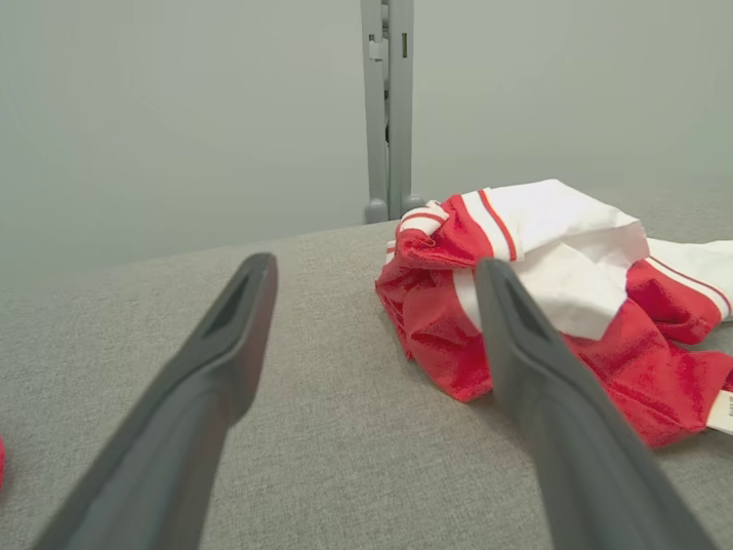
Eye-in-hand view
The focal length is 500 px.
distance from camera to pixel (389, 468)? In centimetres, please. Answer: 24.2
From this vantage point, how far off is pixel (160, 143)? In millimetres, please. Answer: 704
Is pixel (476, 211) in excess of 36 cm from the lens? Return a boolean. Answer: False
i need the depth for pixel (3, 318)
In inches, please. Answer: 14.5
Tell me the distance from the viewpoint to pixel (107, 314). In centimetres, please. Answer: 36.0
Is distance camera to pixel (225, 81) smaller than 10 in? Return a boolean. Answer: False
